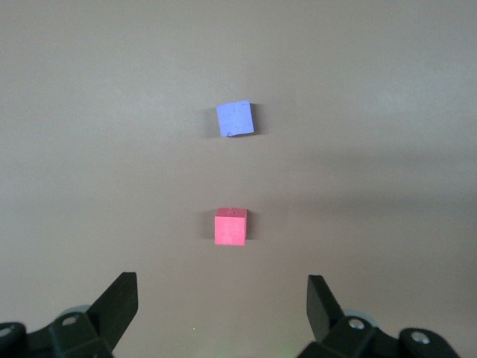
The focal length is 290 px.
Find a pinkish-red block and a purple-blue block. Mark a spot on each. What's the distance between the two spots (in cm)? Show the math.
Pinkish-red block: pixel (230, 227), depth ≈ 57.6 cm
Purple-blue block: pixel (235, 118), depth ≈ 53.3 cm
Difference in the image plane ≈ 20.7 cm
Depth difference = 57.6 - 53.3 = 4.3 cm
Straight-line distance = √(difference in the image plane² + depth difference²) = √(20.7² + 4.3²) = 21.1 cm
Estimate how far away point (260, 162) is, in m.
0.602
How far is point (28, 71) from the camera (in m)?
0.600
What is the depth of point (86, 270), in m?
0.675
